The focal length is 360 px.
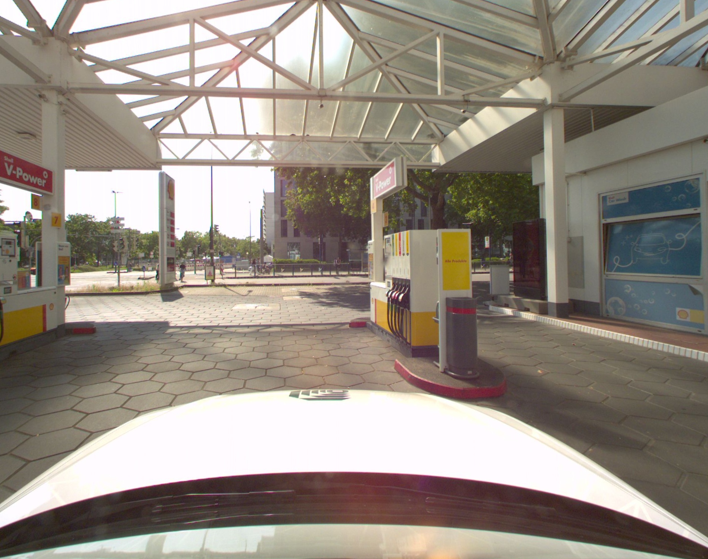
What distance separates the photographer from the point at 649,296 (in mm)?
7962

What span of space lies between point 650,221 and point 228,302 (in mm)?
11759

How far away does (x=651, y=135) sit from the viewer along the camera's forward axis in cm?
745

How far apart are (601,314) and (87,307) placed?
14.7m

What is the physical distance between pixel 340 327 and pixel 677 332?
6.13 meters

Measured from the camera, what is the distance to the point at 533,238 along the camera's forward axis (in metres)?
10.1

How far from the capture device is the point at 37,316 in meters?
5.83

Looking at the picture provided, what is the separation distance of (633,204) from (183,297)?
14254 millimetres

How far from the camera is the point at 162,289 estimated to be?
52.5 ft

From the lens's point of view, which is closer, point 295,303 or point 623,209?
point 623,209

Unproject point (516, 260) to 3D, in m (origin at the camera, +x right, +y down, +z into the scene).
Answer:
(4.47, -0.56, 10.74)

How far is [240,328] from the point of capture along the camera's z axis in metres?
7.99

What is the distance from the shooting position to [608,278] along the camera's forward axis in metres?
8.79

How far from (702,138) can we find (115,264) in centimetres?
6150

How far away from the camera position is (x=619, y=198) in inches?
330

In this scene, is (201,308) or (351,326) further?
(201,308)

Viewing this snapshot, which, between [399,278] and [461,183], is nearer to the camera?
[399,278]

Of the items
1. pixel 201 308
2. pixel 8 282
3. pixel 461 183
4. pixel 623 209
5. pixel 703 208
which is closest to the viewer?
pixel 8 282

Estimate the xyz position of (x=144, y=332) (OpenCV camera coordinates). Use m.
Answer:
(-4.54, 1.13, 7.42)

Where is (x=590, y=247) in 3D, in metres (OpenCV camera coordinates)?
(5.47, -0.78, 9.17)

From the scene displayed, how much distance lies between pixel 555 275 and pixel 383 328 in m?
4.57

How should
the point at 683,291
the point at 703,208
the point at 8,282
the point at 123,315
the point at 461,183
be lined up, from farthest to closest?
the point at 461,183
the point at 123,315
the point at 683,291
the point at 703,208
the point at 8,282

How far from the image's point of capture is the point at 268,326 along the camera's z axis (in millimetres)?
8240
